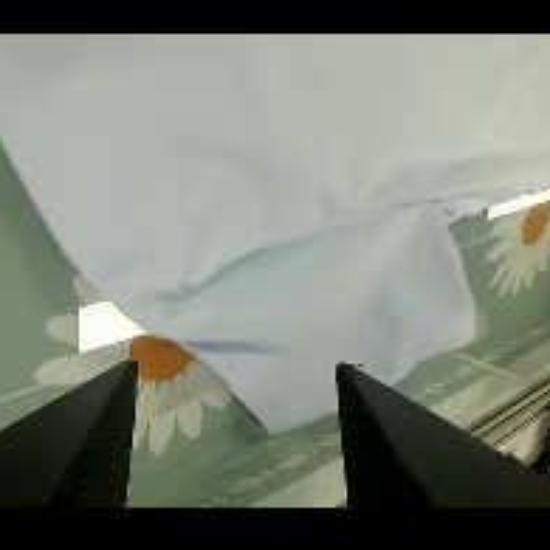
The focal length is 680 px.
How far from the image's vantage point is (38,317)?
9.62 inches

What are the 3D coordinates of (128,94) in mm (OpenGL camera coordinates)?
(-52, 64, -237)

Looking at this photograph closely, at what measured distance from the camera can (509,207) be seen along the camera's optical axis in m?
0.454

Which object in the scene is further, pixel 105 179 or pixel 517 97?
pixel 517 97

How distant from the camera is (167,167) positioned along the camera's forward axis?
259mm

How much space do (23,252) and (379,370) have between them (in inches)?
9.88

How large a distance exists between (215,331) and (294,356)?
2.50 inches

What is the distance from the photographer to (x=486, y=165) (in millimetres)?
413

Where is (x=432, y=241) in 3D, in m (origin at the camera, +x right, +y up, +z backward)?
(0.093, 0.020, -0.406)

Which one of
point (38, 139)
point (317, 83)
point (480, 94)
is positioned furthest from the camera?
point (480, 94)

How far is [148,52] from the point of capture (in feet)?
0.774

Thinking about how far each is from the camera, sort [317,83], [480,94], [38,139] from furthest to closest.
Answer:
[480,94] > [317,83] > [38,139]

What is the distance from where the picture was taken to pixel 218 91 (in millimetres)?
262

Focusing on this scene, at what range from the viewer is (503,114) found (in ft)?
1.327

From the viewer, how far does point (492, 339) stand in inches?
20.38

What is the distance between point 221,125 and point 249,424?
0.161 m

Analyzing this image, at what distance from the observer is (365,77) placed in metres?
0.314

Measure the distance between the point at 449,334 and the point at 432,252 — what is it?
0.073m

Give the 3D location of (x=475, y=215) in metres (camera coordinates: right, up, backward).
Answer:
(0.125, 0.037, -0.428)

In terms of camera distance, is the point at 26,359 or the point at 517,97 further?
the point at 517,97

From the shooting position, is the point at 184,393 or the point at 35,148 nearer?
the point at 35,148

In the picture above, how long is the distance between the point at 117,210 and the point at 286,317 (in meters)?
0.119

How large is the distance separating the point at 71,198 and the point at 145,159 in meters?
0.032
